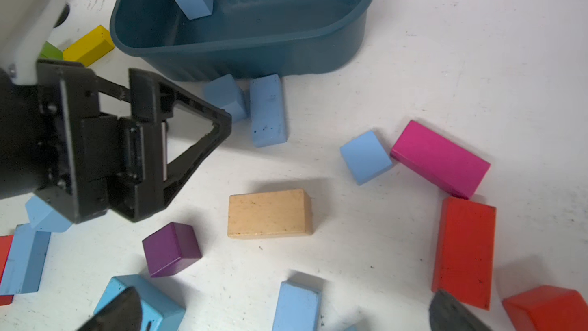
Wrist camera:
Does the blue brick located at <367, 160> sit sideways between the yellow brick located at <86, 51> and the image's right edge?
Yes.
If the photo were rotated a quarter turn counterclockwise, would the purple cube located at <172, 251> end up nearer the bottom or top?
Bottom.
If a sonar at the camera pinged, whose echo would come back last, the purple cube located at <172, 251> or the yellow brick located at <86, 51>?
The yellow brick.
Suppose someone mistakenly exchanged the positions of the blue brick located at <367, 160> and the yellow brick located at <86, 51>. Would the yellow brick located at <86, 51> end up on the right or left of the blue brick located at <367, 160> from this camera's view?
Right.
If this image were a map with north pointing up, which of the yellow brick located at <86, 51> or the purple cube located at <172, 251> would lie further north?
The yellow brick.
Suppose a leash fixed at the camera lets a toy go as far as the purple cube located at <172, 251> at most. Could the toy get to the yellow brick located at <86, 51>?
No.
